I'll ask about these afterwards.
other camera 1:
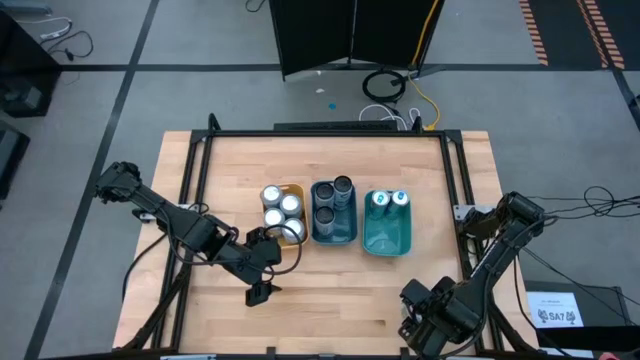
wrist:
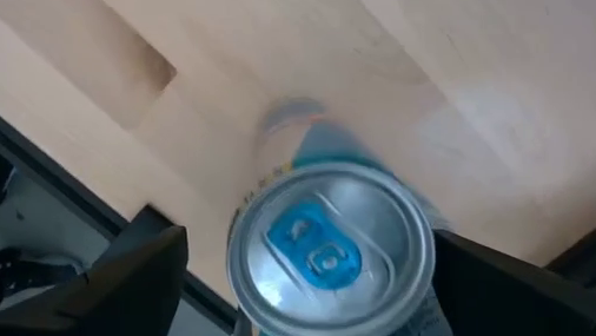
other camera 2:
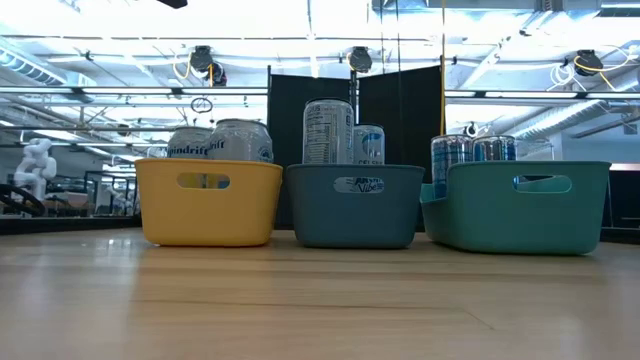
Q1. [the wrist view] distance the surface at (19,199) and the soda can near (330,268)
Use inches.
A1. 50.8

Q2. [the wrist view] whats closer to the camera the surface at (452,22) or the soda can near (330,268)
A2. soda can near (330,268)

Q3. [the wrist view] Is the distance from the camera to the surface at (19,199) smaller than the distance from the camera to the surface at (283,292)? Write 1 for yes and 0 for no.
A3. 0

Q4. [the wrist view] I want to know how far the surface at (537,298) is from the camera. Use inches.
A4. 2.8

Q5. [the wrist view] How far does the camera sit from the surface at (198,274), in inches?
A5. 9.6

